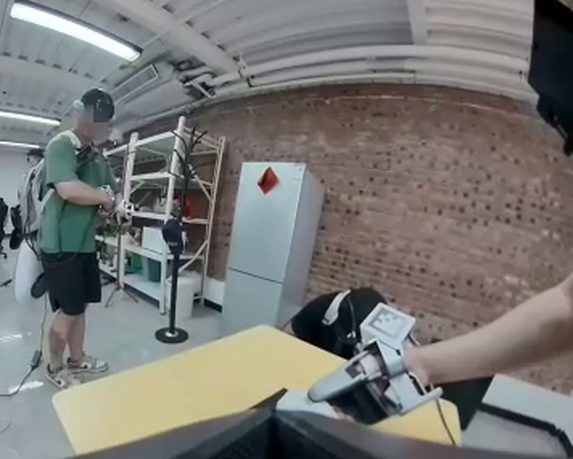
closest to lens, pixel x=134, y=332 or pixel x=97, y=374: pixel x=97, y=374
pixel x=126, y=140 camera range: 4.0 metres
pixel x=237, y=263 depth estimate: 1.8 metres
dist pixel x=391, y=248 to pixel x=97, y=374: 2.3 metres
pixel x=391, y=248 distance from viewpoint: 1.9 metres
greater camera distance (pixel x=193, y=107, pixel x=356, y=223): pixel x=193, y=107
